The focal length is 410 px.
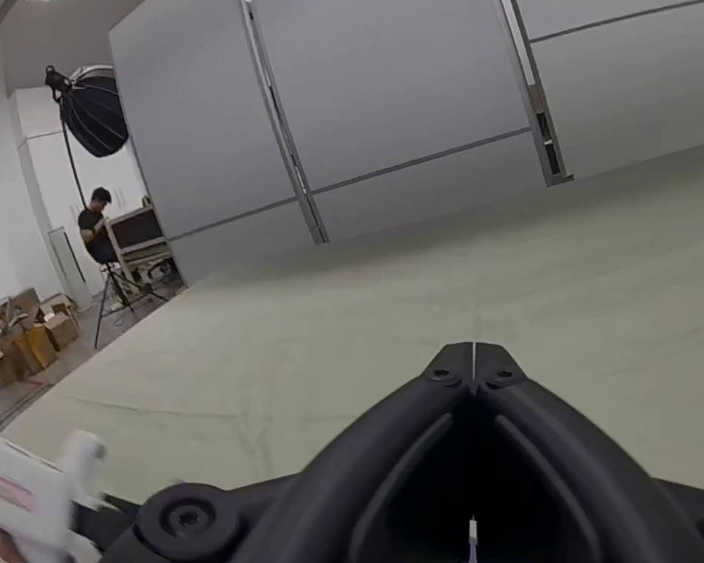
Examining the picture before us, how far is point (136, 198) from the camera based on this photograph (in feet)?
20.094

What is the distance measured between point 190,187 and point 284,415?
1708 millimetres

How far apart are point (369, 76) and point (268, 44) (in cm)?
48.7

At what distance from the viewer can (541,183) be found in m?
1.374

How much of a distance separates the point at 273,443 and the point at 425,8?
1.425 meters

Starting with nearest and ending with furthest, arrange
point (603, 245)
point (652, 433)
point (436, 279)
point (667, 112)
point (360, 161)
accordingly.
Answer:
1. point (652, 433)
2. point (603, 245)
3. point (436, 279)
4. point (667, 112)
5. point (360, 161)

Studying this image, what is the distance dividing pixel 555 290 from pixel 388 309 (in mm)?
293

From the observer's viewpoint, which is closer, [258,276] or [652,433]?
[652,433]

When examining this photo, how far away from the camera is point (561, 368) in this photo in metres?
0.416

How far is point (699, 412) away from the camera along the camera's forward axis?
10.53 inches

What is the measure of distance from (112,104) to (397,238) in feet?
10.439

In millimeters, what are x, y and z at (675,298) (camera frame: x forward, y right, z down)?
(399, 383, 42)

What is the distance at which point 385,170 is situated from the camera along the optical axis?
157.8cm

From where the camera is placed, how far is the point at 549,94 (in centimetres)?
120.9

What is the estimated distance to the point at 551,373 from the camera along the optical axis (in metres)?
0.416

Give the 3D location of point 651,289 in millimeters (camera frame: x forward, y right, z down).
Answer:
(437, 376, 29)

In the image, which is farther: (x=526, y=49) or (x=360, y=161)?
(x=360, y=161)

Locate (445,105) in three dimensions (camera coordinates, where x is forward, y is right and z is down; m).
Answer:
(1.382, 0.324, -0.634)

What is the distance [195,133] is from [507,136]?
1425 mm

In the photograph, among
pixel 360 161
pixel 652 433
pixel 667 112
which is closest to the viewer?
pixel 652 433

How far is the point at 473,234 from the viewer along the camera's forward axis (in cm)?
90.2

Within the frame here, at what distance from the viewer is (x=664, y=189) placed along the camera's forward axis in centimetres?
65.9

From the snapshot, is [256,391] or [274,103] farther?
[274,103]
